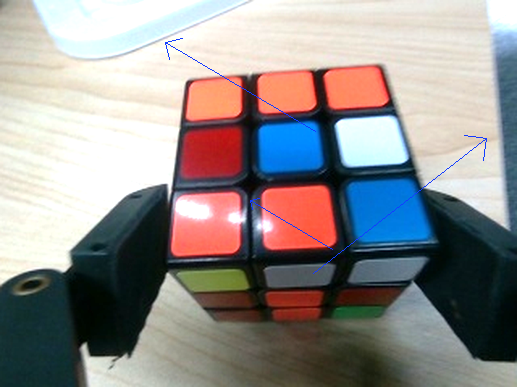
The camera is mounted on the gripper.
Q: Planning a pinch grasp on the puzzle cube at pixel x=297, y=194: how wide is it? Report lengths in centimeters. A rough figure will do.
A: Close to 5 cm.
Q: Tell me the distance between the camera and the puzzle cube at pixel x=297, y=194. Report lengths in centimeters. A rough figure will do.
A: Close to 7 cm.
